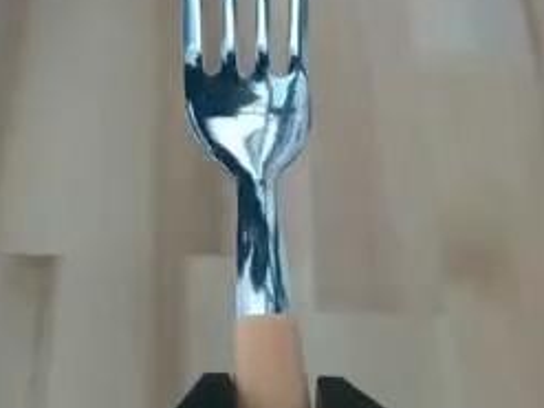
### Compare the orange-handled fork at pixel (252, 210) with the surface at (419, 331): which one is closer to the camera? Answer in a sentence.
That's the orange-handled fork at pixel (252, 210).

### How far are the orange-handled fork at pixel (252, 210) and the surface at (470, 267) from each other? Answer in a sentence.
The distance is about 14.9 cm.

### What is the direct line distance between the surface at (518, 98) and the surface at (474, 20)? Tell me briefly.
Just about 4.2 cm.

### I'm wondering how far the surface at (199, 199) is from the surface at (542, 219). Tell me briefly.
Estimated: 12.1 cm.

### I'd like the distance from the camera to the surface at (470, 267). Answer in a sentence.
That's 24.7 cm.

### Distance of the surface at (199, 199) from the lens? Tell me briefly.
Close to 25.4 cm.

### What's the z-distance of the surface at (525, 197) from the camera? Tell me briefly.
Estimated at 26.4 cm.

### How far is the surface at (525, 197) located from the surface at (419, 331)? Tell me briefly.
About 6.8 cm, straight-line.

